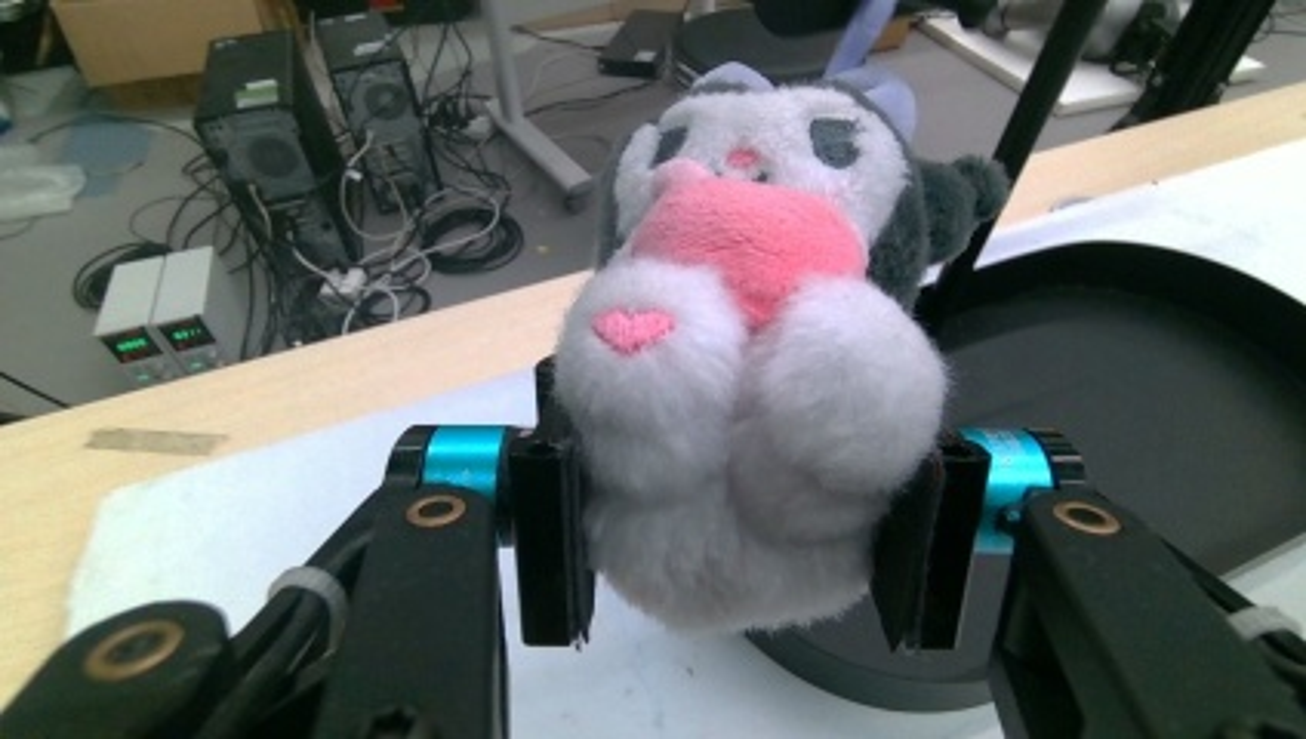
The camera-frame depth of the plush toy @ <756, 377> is 7.2 cm.
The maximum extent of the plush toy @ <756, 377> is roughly 7.6 cm.
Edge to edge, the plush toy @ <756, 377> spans 4.3 cm.
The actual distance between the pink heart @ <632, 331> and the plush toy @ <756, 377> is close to 1.4 cm.
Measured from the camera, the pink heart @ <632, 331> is 7.4 cm away.
